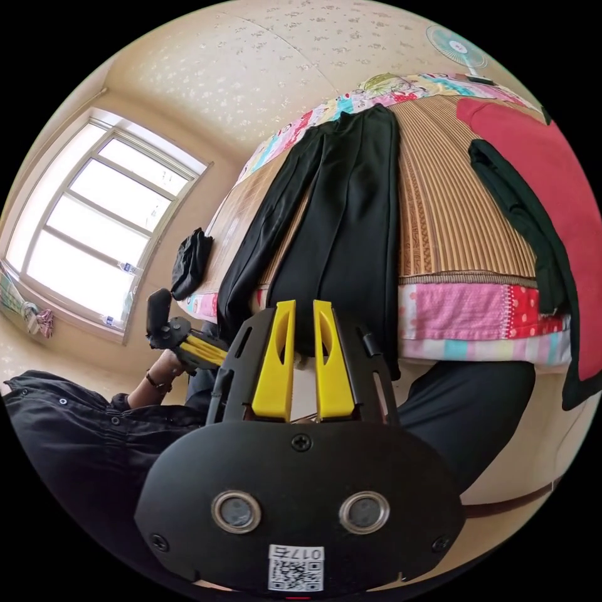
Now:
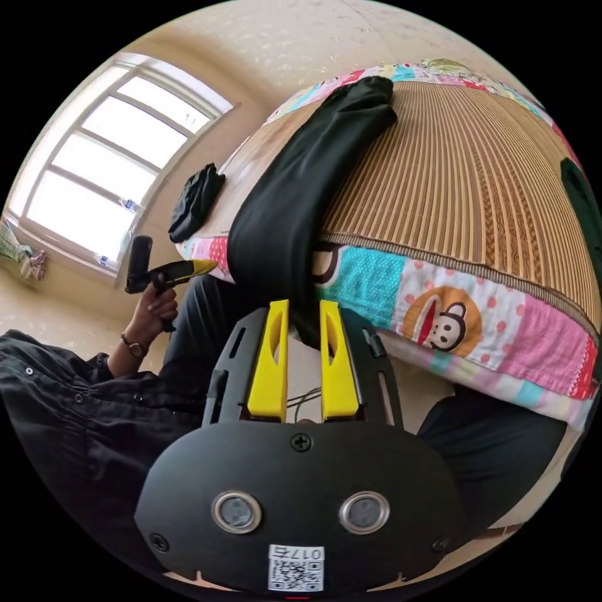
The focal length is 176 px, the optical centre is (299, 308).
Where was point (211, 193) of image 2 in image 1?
[204, 255]
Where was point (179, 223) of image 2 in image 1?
[180, 283]
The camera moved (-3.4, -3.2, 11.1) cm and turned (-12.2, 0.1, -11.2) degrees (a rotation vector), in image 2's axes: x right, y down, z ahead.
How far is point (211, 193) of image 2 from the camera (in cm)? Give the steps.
In image 1: (204, 255)
Lens distortion: too large to triangulate
Depth by eye ≈ 60.9 cm
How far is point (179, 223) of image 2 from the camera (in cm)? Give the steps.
In image 1: (180, 283)
Lens distortion: too large to triangulate
Depth by eye ≈ 64.8 cm
